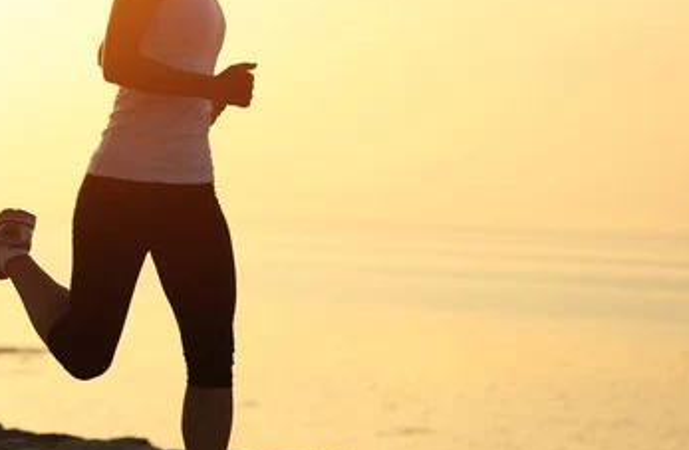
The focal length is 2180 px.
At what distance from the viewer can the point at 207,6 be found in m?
6.46

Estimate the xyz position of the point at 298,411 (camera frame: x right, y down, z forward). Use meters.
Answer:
(-0.60, 2.45, 28.58)

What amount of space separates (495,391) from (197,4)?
26767 mm

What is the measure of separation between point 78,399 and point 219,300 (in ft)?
77.6

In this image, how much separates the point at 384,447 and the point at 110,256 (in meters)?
18.7

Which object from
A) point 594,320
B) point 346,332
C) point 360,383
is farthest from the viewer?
point 594,320

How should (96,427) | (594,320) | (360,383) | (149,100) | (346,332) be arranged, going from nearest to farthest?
(149,100) < (96,427) < (360,383) < (346,332) < (594,320)

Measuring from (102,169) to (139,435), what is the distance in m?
18.7

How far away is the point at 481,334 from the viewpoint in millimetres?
50173

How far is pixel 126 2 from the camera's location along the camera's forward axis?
6367 millimetres

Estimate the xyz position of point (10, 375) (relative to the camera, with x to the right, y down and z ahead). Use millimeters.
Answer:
(-5324, 2408, 34627)

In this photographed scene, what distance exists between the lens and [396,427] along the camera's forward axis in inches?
1069

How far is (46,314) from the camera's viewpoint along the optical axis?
6534 mm

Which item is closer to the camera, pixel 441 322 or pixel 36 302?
pixel 36 302

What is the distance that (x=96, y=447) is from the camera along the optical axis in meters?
16.9

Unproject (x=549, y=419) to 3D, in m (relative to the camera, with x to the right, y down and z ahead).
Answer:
(2.73, 2.60, 29.15)

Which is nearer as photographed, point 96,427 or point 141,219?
point 141,219

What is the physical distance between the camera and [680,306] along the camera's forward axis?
74685mm

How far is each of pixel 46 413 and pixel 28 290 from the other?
21.4 meters

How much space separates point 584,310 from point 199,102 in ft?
209

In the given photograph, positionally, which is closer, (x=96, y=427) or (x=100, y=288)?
(x=100, y=288)

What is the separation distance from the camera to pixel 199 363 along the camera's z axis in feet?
21.5

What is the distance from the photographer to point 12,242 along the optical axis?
6775 mm
